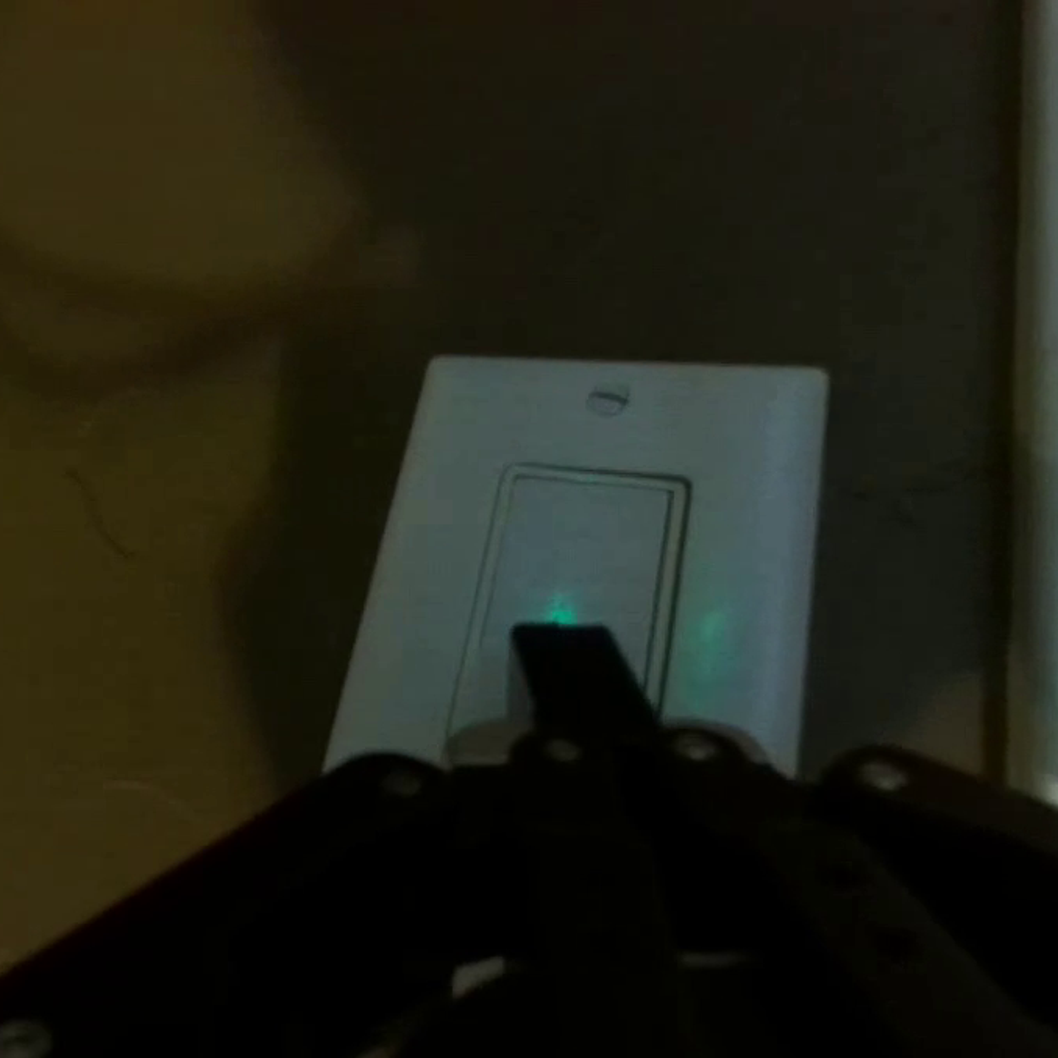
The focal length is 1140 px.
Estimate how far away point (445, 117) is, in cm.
26.2
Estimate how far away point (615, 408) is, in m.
0.209
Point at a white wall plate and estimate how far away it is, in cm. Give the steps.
Pixel: (606, 489)
Edge pixels: (377, 561), (811, 576)
Apparent size = sqrt((811 - 377)^2 + (576 - 561)^2) = 434 px
True size ≈ 7.4 cm
Depth = focal length * true size / apparent size = 1140 * 7.4 / 434 = 19.4 cm
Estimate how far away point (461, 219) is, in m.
0.247
